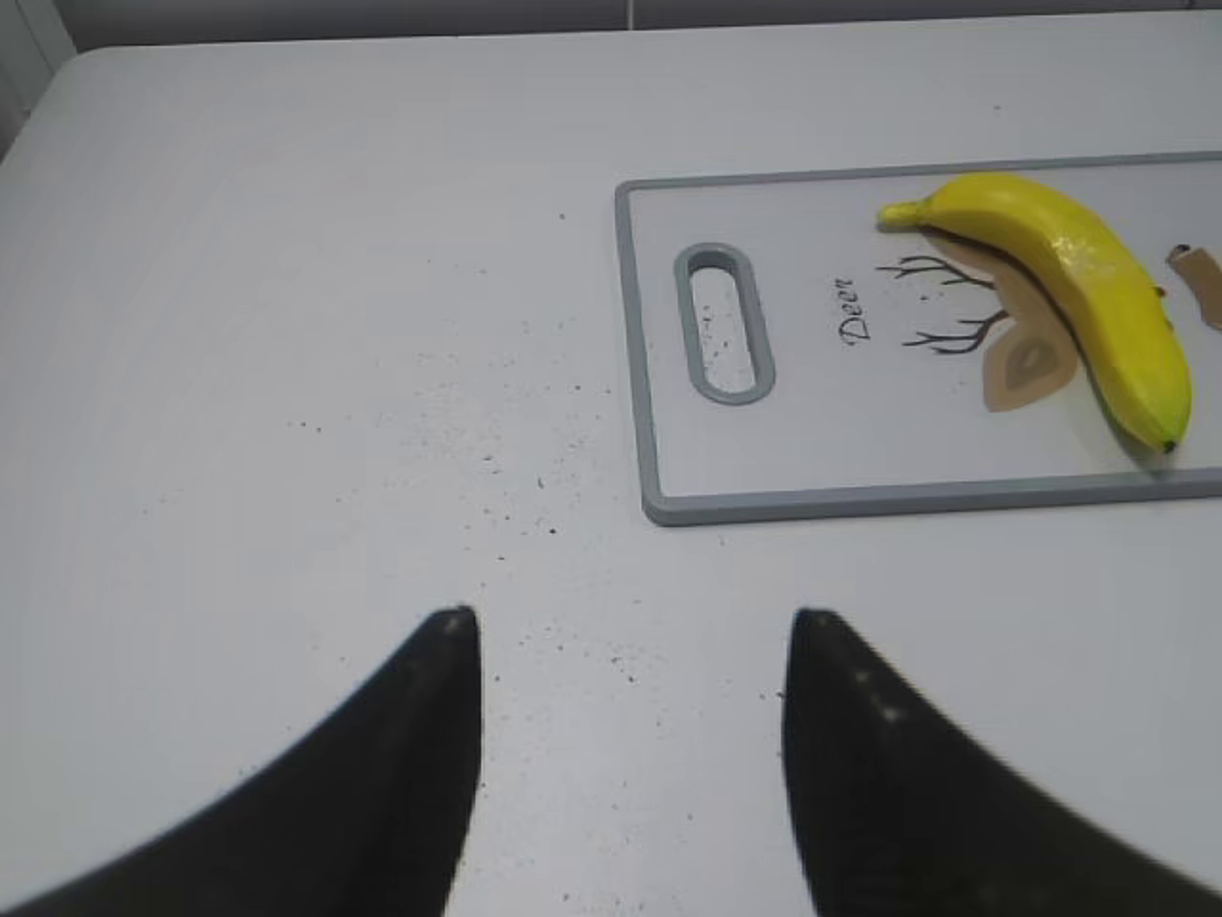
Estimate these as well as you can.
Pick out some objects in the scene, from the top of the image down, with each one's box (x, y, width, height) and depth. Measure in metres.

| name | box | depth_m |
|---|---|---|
| gray cutting board | [617, 153, 605, 372] | 0.426 |
| yellow banana | [878, 174, 313, 277] | 0.407 |

